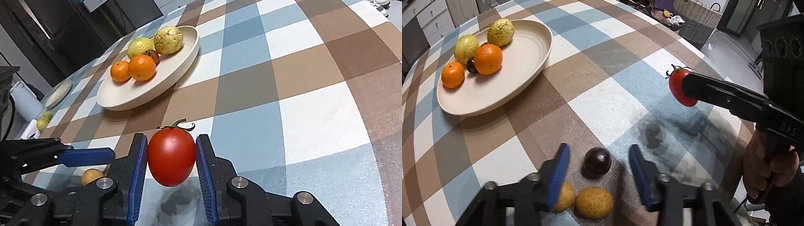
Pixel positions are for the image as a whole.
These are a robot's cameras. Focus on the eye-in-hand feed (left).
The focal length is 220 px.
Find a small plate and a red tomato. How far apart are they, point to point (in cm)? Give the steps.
Small plate: pixel (58, 93), depth ≈ 103.7 cm
Red tomato: pixel (171, 155), depth ≈ 11.2 cm
Gap across the image ≈ 57.9 cm
Depth gap = 103.7 - 11.2 = 92.5 cm
Total distance = √(gap across the image² + depth gap²) = √(57.9² + 92.5²) = 109.1 cm
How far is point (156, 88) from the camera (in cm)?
27.1
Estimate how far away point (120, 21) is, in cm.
238.1
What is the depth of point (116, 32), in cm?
239.7
